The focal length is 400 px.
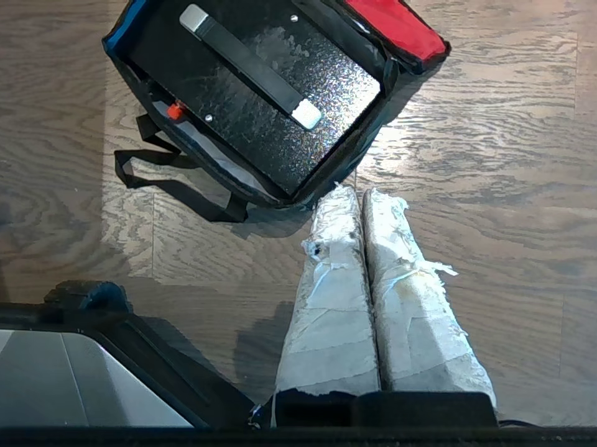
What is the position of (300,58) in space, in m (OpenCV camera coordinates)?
(0.002, -0.186, 0.451)

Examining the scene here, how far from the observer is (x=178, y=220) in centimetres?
61.1

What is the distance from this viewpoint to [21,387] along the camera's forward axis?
36.8 cm

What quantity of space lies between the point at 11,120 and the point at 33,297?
0.893 ft

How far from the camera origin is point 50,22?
623 millimetres

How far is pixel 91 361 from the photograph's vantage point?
36.1 cm

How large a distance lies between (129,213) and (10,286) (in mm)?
217

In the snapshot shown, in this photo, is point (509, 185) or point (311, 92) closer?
point (311, 92)

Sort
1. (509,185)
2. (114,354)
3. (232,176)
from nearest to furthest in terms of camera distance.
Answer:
1. (114,354)
2. (232,176)
3. (509,185)

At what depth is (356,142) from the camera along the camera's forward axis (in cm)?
43.1

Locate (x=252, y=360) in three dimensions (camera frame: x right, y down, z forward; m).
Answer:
(-0.069, 0.208, 0.606)

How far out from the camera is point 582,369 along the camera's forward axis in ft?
1.856

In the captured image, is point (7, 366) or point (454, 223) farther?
point (454, 223)

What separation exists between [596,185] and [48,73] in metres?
0.836

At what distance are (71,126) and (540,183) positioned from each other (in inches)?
27.73

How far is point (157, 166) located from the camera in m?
0.611

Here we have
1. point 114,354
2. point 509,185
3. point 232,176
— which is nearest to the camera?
point 114,354

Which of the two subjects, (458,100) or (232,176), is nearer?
(232,176)

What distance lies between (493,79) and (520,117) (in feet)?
0.226

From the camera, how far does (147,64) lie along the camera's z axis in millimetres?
465

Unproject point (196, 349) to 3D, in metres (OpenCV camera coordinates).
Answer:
(-0.153, 0.192, 0.613)

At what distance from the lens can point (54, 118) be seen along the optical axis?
62.5 cm

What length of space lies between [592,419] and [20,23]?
1054 mm
